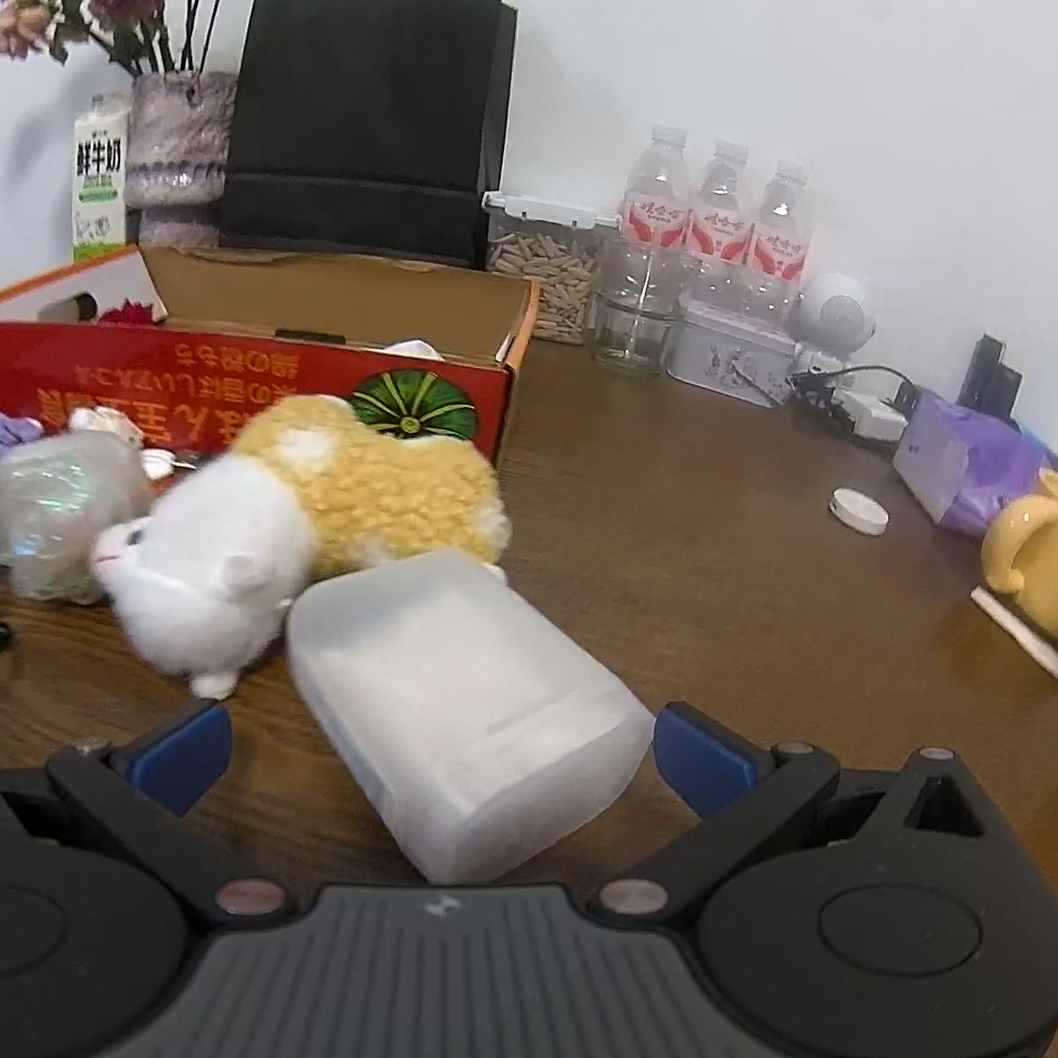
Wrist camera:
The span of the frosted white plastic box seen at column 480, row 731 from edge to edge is 6 centimetres.
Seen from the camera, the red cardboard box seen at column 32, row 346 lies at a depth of 27 centimetres.
